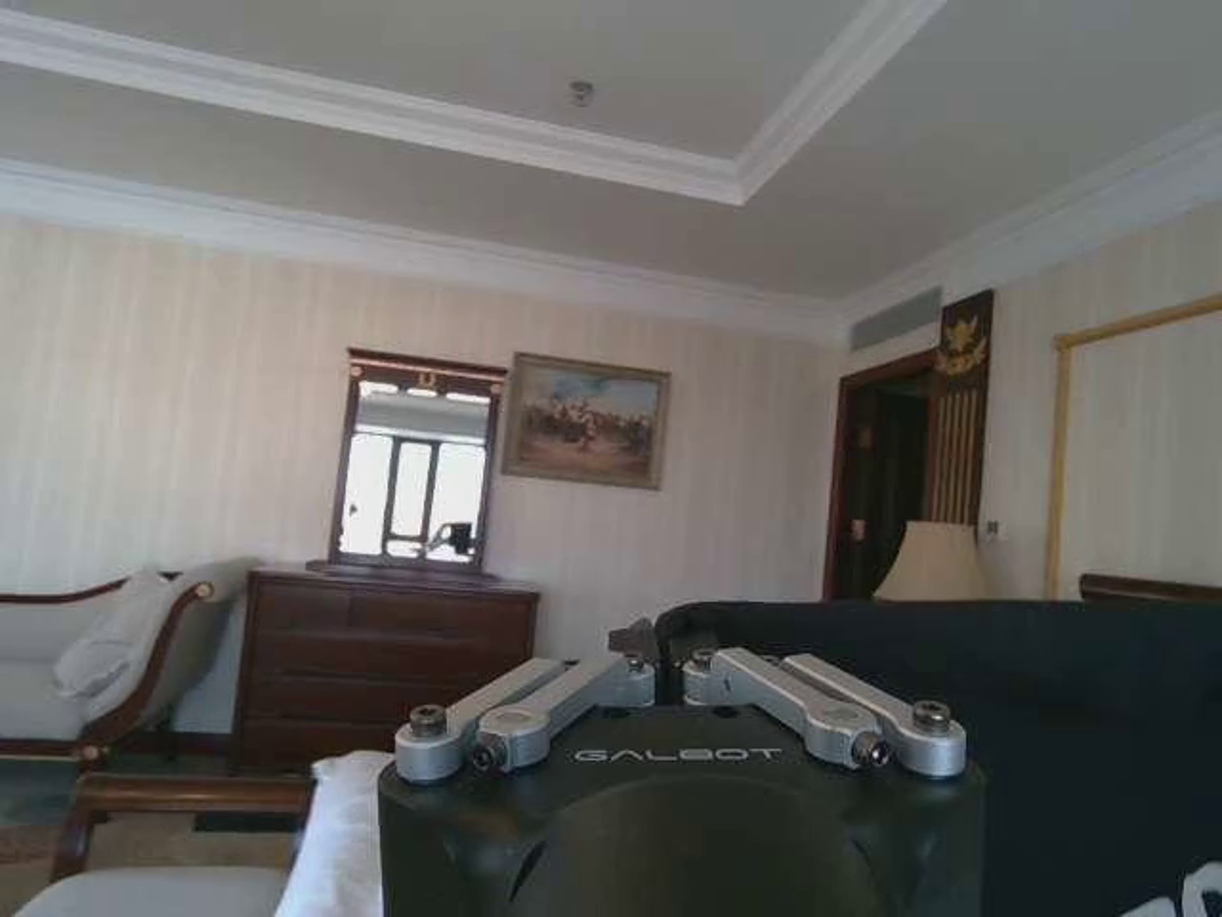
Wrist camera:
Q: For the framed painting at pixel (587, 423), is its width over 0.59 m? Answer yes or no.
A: yes
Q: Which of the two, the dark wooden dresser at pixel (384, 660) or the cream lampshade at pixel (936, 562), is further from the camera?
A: the dark wooden dresser
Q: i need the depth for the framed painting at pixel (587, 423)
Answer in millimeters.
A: ~3778 mm
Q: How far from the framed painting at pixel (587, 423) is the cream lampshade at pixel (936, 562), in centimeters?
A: ~179.3 cm
